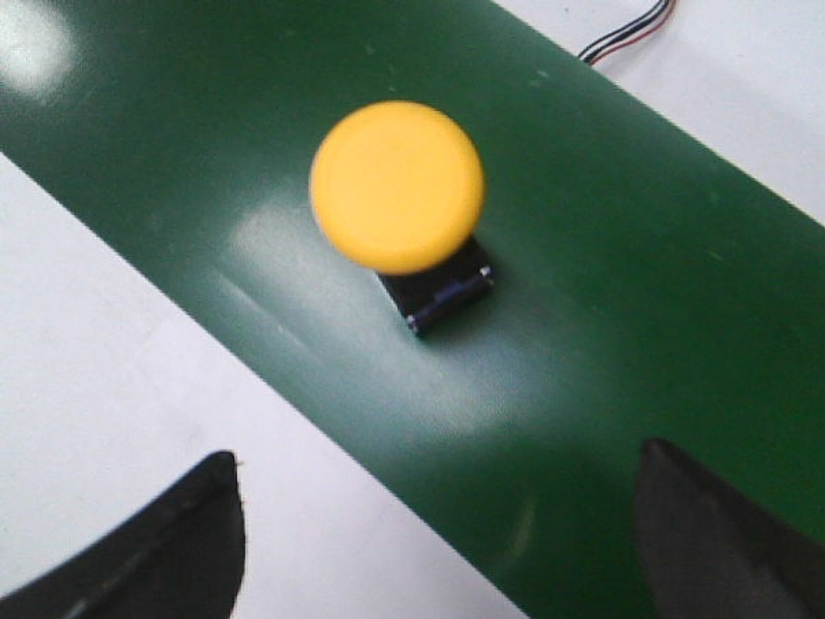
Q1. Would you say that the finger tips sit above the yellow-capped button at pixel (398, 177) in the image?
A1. no

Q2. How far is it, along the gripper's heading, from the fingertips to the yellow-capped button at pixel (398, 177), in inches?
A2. 0.7 inches

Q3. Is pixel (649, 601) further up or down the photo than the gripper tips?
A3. down

